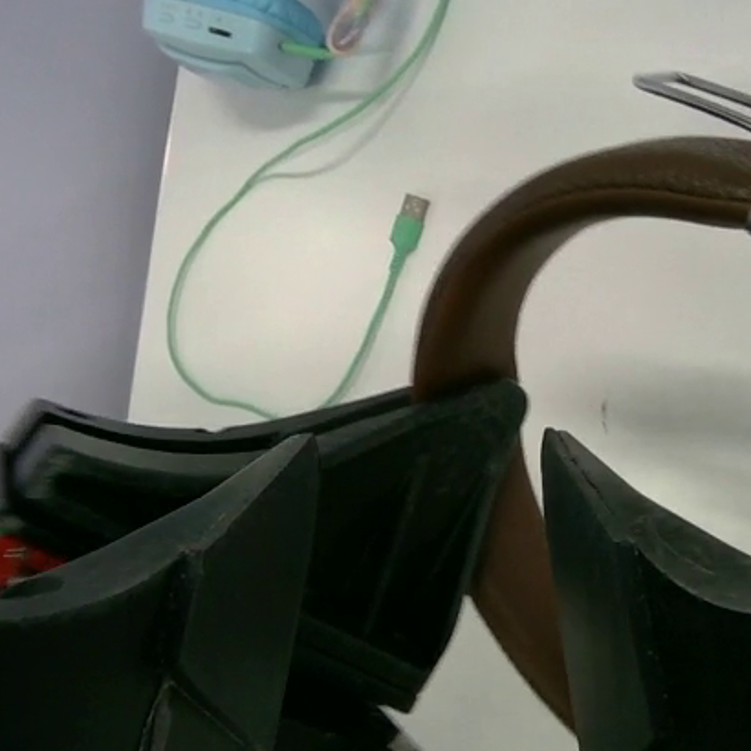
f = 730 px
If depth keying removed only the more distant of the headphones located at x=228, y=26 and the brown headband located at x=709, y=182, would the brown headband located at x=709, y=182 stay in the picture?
Yes.
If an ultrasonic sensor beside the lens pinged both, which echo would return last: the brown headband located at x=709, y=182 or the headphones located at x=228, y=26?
The headphones.
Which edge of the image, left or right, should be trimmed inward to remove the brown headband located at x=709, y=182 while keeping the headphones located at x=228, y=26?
Right.
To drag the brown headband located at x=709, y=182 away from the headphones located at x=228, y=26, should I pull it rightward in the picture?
Yes.
